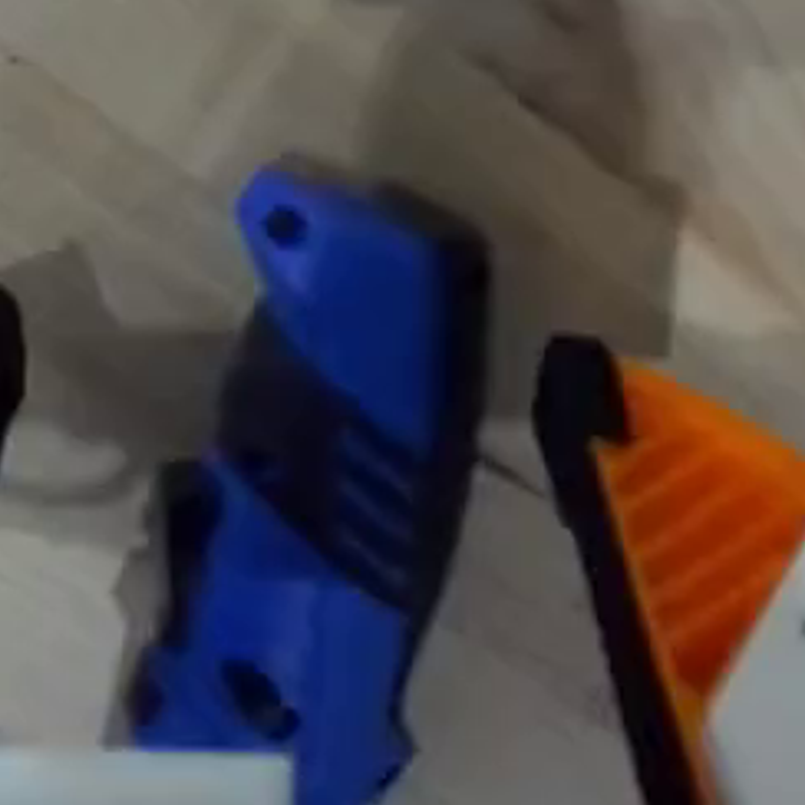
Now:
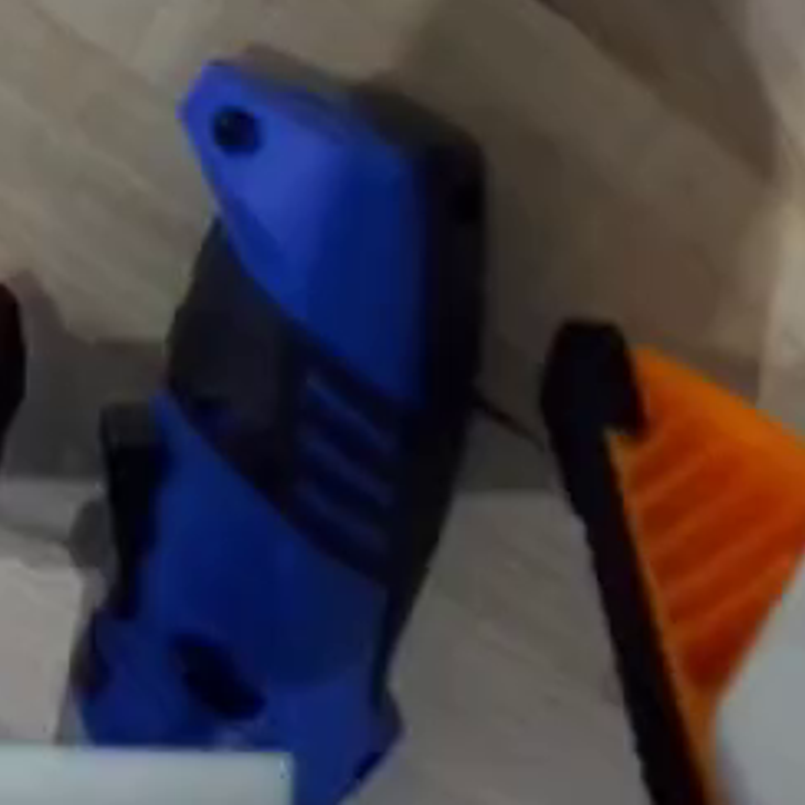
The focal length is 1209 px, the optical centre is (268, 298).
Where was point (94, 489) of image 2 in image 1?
[145, 537]
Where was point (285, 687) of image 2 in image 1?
[314, 708]
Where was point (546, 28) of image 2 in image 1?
[535, 133]
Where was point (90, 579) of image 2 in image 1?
[137, 615]
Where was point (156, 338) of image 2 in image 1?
[198, 401]
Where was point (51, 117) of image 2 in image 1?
[110, 210]
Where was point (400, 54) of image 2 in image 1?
[410, 151]
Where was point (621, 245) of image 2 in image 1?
[602, 316]
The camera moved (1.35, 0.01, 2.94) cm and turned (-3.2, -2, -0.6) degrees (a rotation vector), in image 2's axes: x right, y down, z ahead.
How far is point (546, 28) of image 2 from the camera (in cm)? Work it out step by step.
Match in image 1: (535, 133)
Lens distortion: small
Without the rotation = (535, 133) rotated by (3.2, 2, 0.6) degrees = (584, 65)
Disparity in x = 584 - 546 = 38 px
Pixels from centre = 584 - 268 = 316 px
Depth = (focal length * move right - pixels from centre * move ahead) / disparity = (1209 * 1.35 - 316 * 2.94) / 38 = (1632.15 - 929.04) / 38 = 703.11 / 38 = 18.5 cm
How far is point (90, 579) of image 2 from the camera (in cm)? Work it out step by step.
Match in image 1: (137, 615)
Lens distortion: small
Without the rotation = (137, 615) rotated by (3.2, 2, 0.6) degrees = (178, 542)
Disparity in x = 178 - 90 = 88 px
Pixels from centre = 178 - 268 = -90 px
Depth = (focal length * move right - pixels from centre * move ahead) / disparity = (1209 * 1.35 - (-90) * 2.94) / 88 = (1632.15 - (-264.6)) / 88 = 1896.75 / 88 = 21.6 cm
